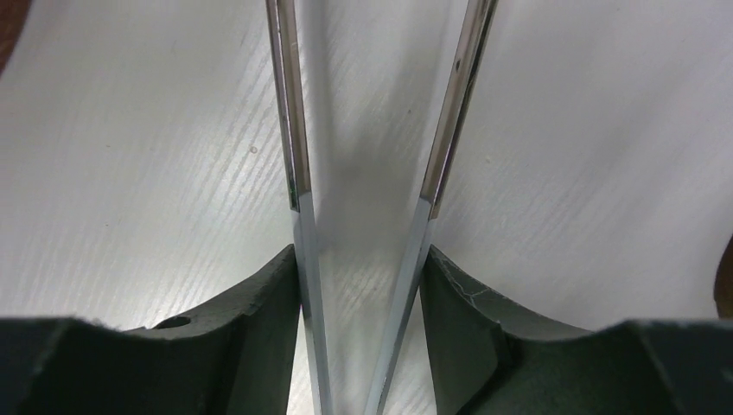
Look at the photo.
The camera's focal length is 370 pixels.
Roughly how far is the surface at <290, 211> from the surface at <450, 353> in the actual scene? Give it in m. 0.083m
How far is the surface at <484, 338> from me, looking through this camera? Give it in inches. 2.6in
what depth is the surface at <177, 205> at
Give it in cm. 15.1cm
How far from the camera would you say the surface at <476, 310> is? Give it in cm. 8.1cm
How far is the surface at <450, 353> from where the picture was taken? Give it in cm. 9.0cm
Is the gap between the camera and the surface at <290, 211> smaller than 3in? Nope
